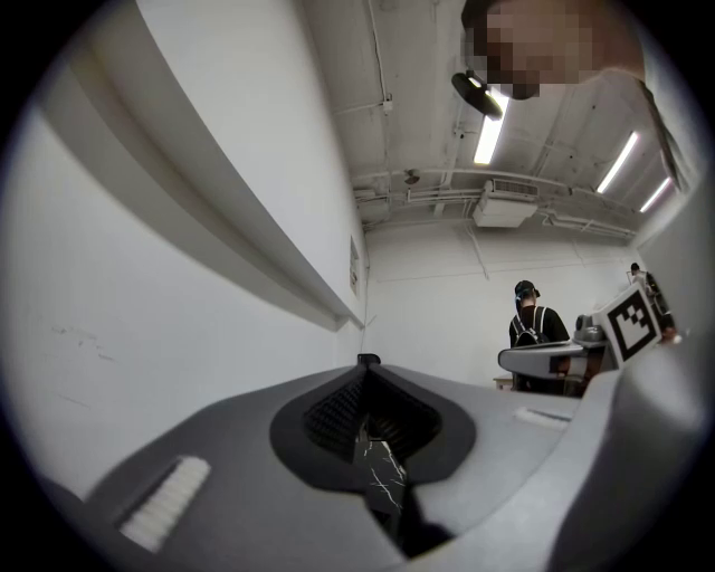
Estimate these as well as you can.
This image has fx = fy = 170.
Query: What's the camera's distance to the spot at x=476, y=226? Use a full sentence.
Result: The estimated depth of the spot at x=476, y=226 from the camera is 2.352 meters.
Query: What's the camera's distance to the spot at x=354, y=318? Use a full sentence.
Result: The estimated depth of the spot at x=354, y=318 from the camera is 1.552 meters.
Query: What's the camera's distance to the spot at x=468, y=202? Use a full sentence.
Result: The estimated depth of the spot at x=468, y=202 from the camera is 2.114 meters.
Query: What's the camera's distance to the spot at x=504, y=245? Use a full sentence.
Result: The estimated depth of the spot at x=504, y=245 from the camera is 2.161 meters.
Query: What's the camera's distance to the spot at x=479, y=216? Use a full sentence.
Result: The estimated depth of the spot at x=479, y=216 from the camera is 2.040 meters.
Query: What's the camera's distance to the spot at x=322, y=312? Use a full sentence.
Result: The estimated depth of the spot at x=322, y=312 from the camera is 1.143 meters.
